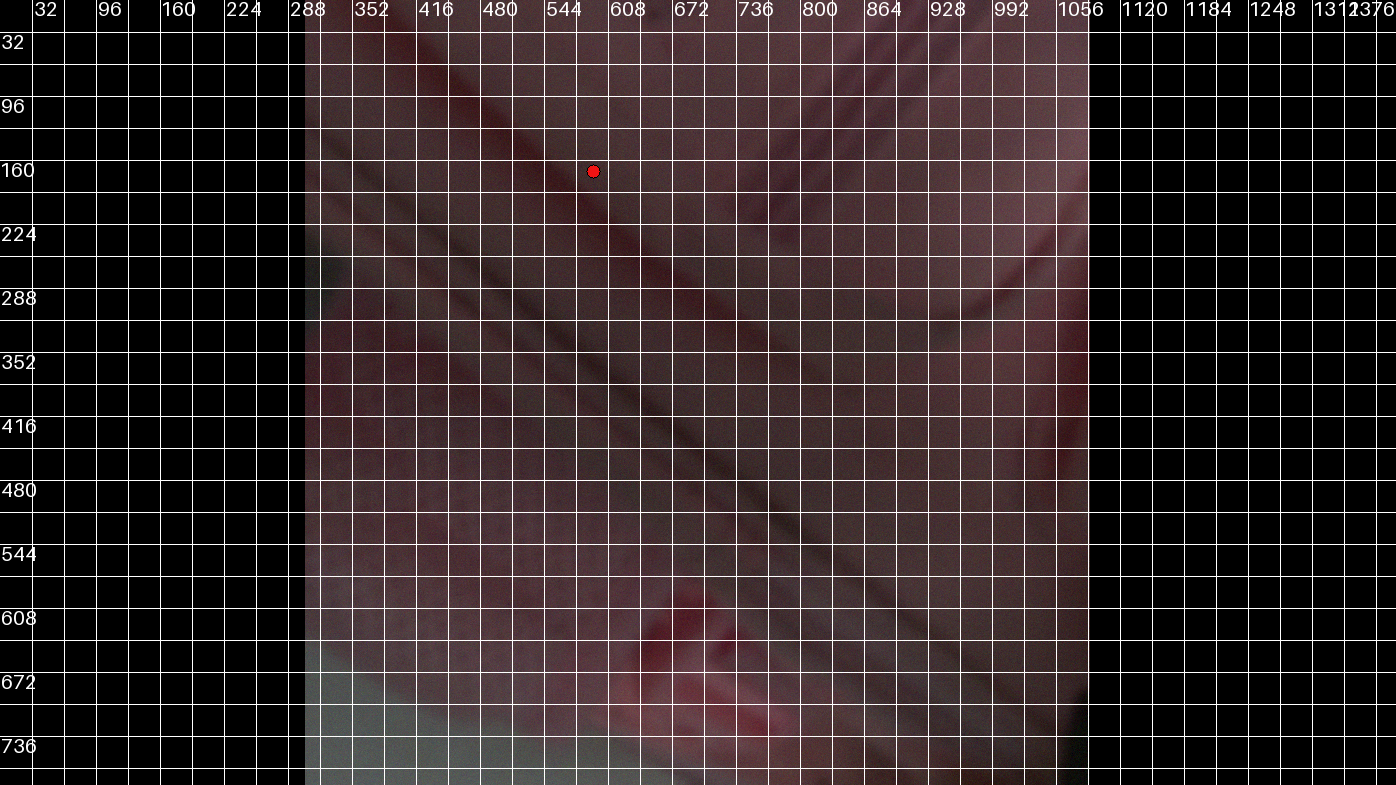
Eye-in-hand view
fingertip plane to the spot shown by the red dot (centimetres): 5
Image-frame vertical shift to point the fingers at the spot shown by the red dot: up
